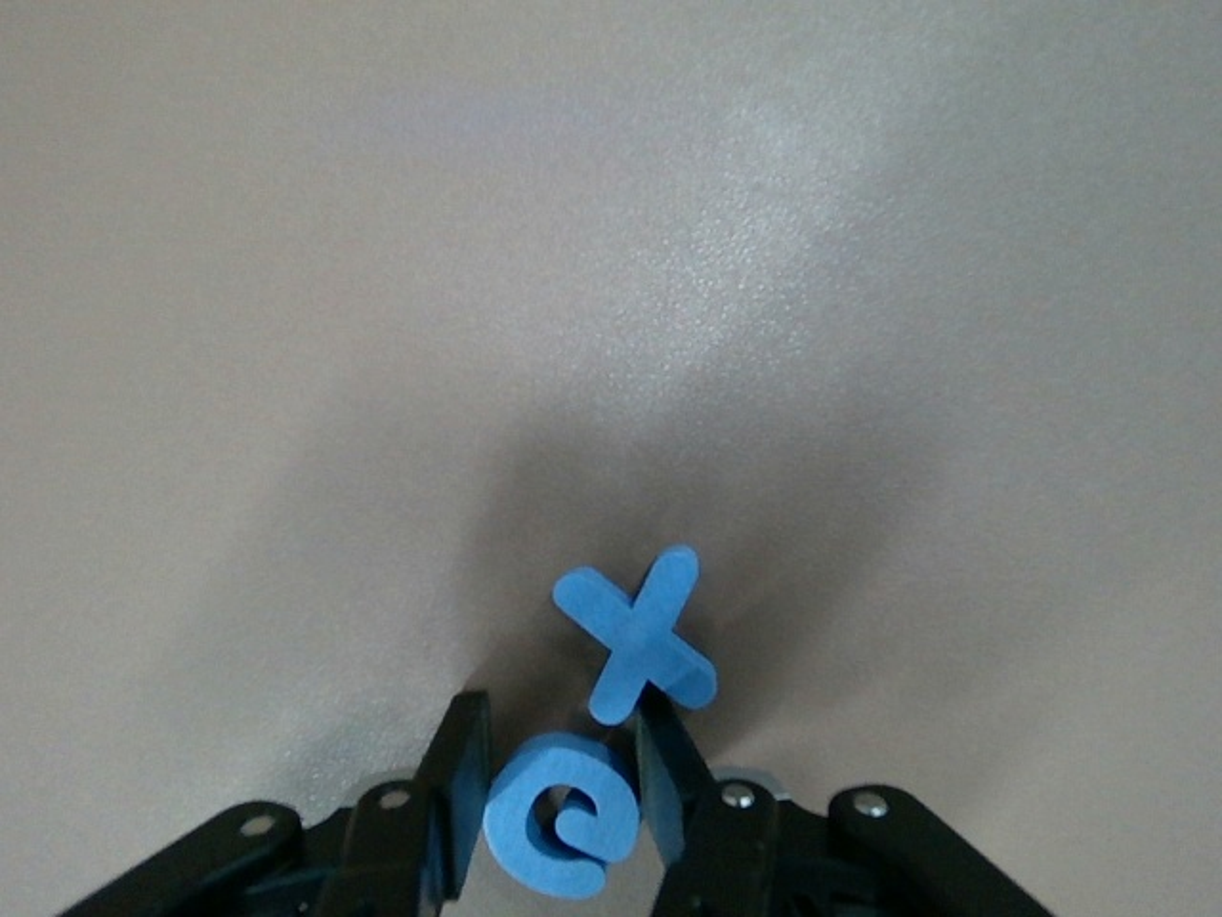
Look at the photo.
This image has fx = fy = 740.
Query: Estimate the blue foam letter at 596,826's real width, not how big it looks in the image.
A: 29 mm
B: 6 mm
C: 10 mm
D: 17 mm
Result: A
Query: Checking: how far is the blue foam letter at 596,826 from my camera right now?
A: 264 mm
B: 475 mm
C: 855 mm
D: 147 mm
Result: D
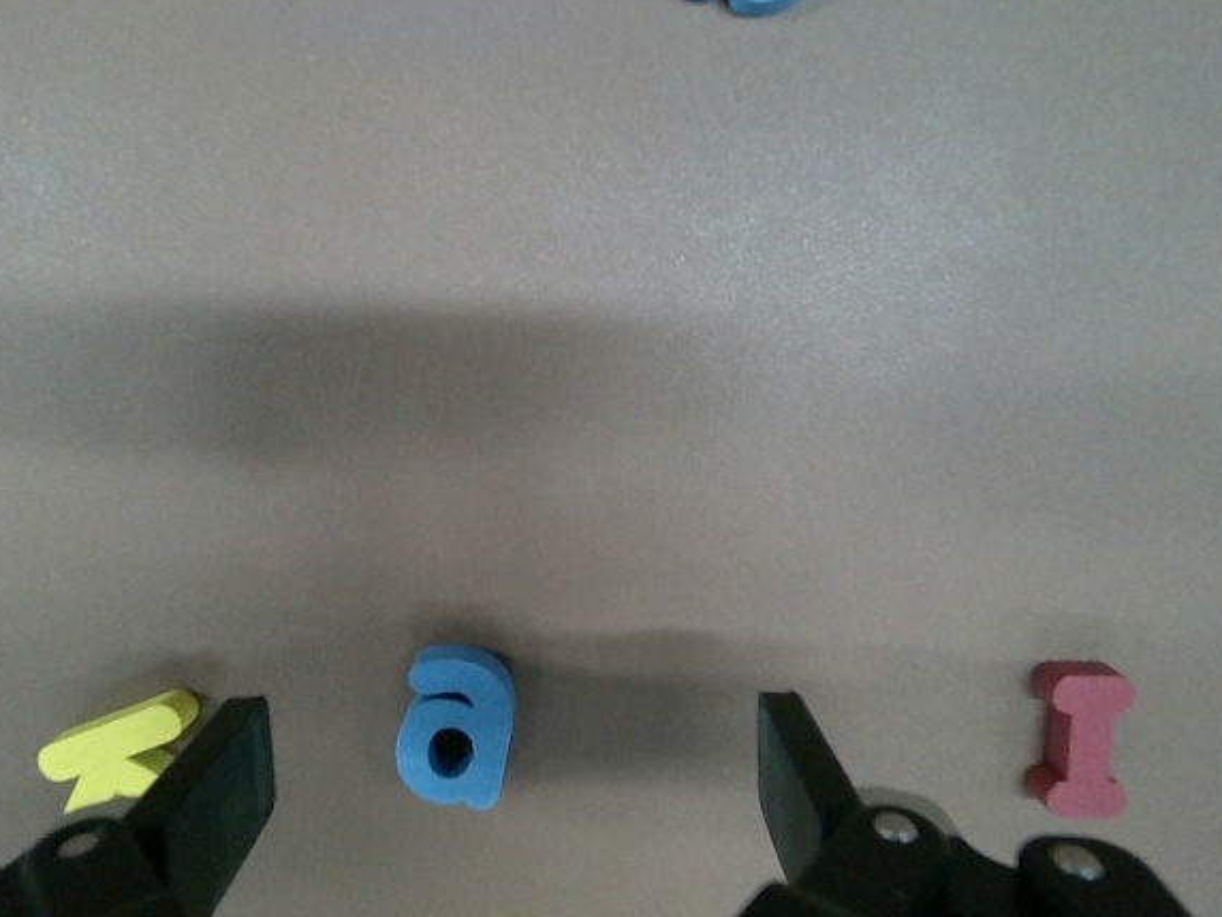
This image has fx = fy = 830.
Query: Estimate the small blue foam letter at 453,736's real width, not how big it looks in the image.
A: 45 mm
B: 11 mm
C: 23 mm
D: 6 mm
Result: C
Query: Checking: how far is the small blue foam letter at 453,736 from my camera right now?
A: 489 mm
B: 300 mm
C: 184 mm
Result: C
